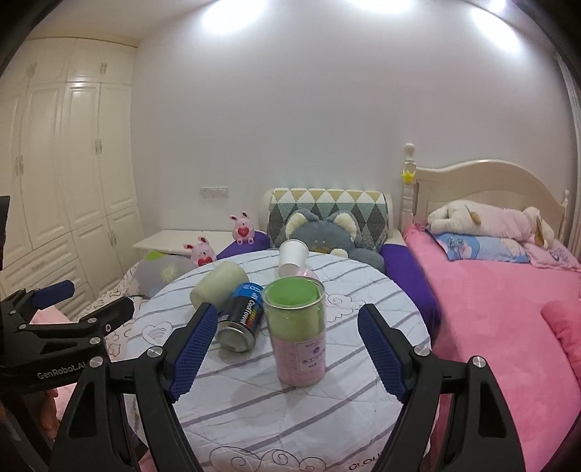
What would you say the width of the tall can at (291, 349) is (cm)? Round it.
Approx. 6 cm
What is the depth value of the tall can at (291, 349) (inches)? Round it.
Approx. 9 in
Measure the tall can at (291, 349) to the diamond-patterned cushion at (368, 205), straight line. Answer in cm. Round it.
Approx. 106 cm
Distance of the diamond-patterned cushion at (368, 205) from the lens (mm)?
Approx. 1131 mm
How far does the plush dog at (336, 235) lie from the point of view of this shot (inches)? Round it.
Approx. 41 in
